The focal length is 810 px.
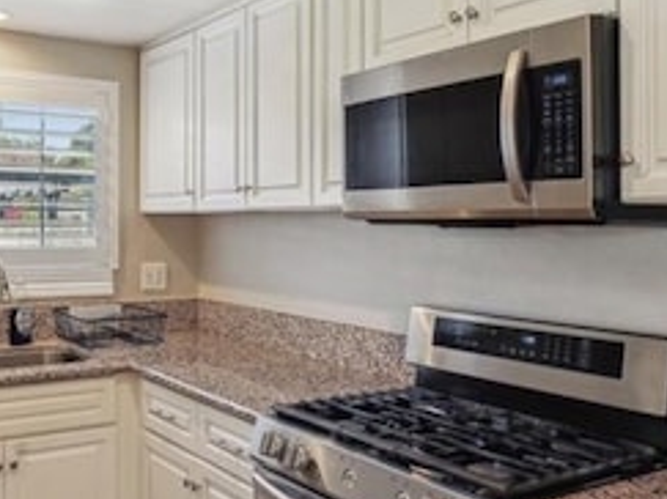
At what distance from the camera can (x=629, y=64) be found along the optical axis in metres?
1.73

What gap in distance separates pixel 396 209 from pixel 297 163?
0.56 metres

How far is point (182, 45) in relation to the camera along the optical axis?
129 inches

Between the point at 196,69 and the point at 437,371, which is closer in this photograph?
the point at 437,371

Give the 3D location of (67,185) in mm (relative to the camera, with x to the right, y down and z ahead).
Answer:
(-1198, -288, 3483)

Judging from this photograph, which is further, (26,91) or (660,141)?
(26,91)

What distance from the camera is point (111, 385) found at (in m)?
2.92

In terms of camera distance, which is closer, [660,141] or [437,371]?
[660,141]

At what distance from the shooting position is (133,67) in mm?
3657

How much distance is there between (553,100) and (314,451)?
96 cm

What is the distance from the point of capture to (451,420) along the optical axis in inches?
84.9

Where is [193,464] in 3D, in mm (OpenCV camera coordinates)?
(-464, 692, 2630)

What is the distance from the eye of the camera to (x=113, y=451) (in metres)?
2.93

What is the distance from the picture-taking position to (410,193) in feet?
6.94

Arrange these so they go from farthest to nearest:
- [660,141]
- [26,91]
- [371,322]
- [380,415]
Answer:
1. [26,91]
2. [371,322]
3. [380,415]
4. [660,141]

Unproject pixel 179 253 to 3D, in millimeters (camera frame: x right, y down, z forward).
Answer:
(-742, 17, 3790)

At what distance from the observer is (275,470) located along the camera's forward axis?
210 cm

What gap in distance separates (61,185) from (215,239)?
739mm

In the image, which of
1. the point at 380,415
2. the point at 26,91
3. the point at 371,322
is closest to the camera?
the point at 380,415

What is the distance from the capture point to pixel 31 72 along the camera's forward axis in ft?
11.0

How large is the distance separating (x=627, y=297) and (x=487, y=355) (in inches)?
15.7

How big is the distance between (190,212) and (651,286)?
1.91m

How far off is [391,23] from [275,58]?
578 millimetres
